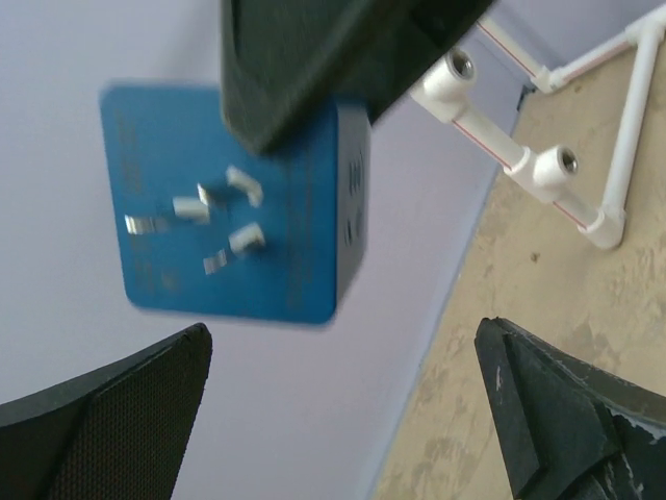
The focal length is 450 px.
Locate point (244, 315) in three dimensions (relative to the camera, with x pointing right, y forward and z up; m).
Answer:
(-0.023, 0.121, -0.017)

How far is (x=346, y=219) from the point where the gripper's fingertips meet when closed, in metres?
0.048

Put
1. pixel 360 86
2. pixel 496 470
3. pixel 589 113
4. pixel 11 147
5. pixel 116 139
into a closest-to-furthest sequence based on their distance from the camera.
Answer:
pixel 116 139 → pixel 360 86 → pixel 496 470 → pixel 11 147 → pixel 589 113

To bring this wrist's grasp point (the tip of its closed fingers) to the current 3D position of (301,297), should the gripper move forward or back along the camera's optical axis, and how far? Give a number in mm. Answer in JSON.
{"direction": "back", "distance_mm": 33}

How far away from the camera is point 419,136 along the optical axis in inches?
31.27

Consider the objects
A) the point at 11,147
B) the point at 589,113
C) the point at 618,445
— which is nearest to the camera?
the point at 618,445

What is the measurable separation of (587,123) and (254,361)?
61.3 cm

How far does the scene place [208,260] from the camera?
11.5cm

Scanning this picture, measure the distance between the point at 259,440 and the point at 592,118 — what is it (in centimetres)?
68.5

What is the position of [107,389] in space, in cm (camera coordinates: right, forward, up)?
(-4.5, 9.4, -2.8)

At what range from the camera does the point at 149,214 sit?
0.385ft

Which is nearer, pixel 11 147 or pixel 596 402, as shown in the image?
pixel 596 402

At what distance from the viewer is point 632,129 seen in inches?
21.07

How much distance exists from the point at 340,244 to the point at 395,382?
0.655 meters

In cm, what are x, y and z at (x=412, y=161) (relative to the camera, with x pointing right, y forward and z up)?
(14.2, 78.3, 15.5)

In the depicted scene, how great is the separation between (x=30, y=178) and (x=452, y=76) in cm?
50.6

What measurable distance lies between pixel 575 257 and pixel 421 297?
0.277 m

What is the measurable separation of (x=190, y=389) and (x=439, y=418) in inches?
21.45

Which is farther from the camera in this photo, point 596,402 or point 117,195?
point 117,195

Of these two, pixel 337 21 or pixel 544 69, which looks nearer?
pixel 337 21

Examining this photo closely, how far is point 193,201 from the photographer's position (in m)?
0.113

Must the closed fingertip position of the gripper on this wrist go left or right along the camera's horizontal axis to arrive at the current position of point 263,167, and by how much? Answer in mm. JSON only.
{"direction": "left", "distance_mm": 22}

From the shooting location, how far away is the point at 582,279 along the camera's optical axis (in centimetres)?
51.2

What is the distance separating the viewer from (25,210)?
0.563m

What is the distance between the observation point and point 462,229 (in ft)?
2.638

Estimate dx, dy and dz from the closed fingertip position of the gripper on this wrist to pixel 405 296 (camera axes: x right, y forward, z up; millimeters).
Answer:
(117, 598, -52)

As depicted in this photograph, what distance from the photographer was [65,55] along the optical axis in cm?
59.4
